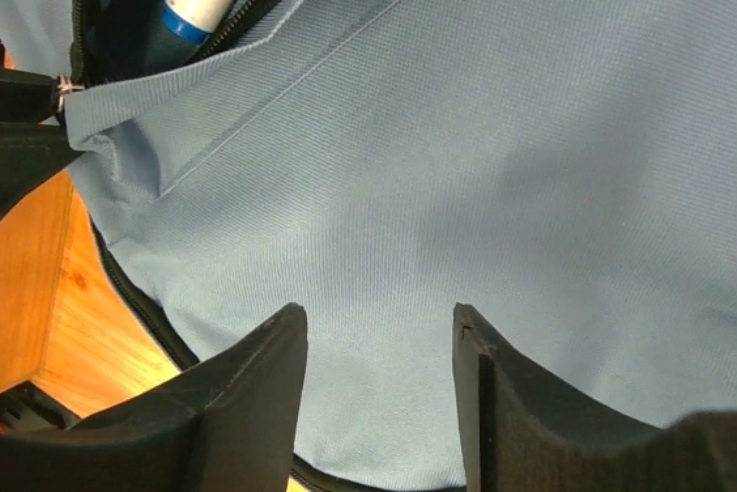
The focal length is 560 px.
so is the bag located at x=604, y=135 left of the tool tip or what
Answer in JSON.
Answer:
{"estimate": false}
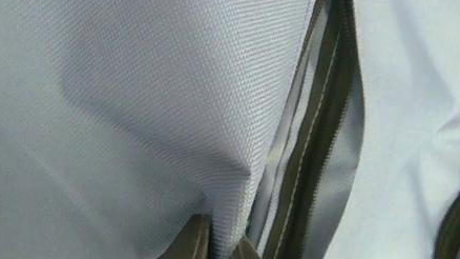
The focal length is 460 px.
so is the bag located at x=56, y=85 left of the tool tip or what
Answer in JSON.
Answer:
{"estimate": true}
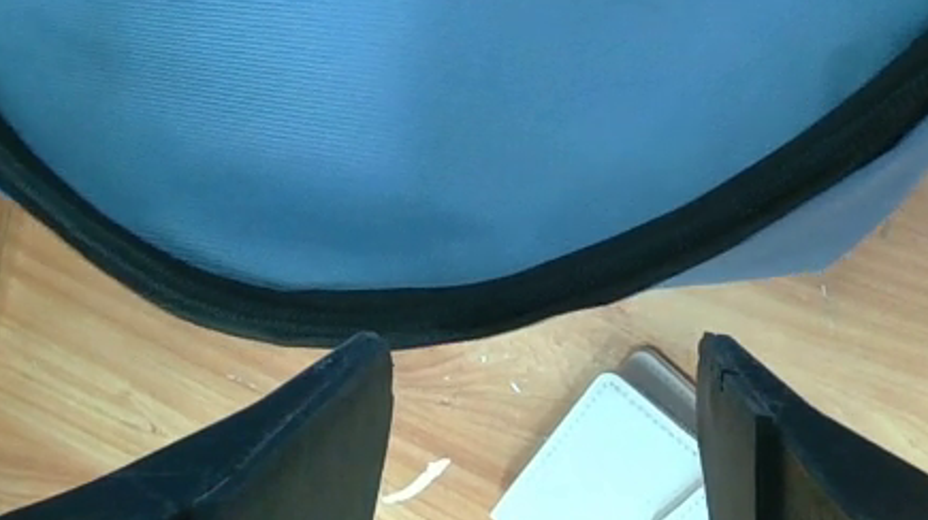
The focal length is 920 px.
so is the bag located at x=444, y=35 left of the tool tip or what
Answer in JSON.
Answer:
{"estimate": true}
